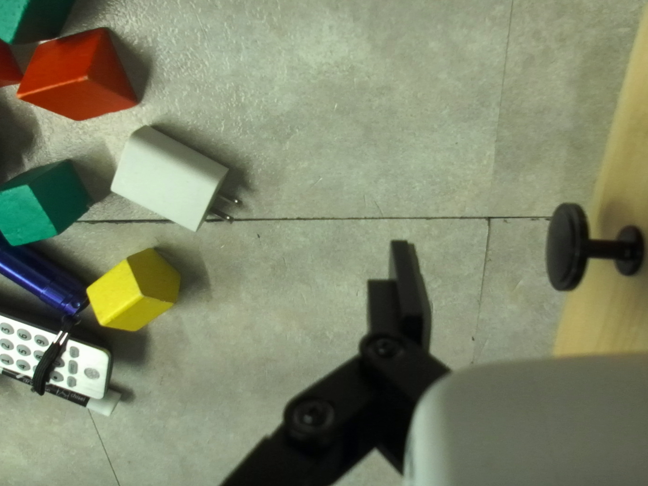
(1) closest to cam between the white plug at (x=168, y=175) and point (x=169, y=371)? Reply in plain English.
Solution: For the white plug at (x=168, y=175) versus point (x=169, y=371), closer to the camera is the white plug at (x=168, y=175).
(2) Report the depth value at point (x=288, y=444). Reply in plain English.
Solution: Along the camera's viewing axis, point (x=288, y=444) is 0.093 meters out.
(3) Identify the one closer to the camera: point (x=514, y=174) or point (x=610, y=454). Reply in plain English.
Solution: The nearer to the camera, of point (x=514, y=174) and point (x=610, y=454), is point (x=610, y=454).
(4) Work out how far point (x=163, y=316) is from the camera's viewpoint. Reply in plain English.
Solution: The estimated depth of point (x=163, y=316) from the camera is 0.352 meters.
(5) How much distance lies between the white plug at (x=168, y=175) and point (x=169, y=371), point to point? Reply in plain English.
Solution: The white plug at (x=168, y=175) and point (x=169, y=371) are 0.174 meters apart.
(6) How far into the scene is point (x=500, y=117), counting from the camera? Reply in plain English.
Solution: The picture puts point (x=500, y=117) at a depth of 0.262 meters.
